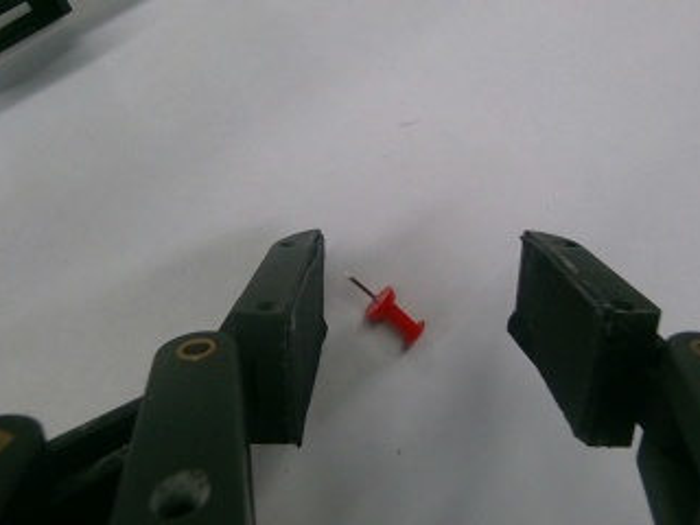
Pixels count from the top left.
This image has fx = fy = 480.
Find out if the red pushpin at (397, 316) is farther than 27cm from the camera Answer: no
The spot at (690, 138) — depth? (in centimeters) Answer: 14.7cm
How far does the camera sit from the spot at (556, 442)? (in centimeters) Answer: 12.1cm
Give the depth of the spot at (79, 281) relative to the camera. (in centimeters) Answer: 10.7cm
